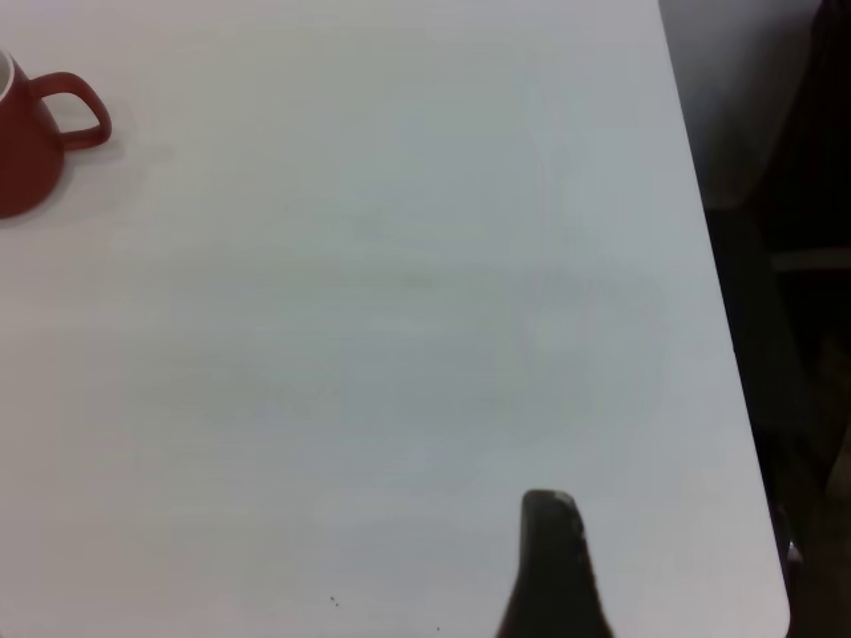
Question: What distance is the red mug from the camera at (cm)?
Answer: 51.8 centimeters or so.

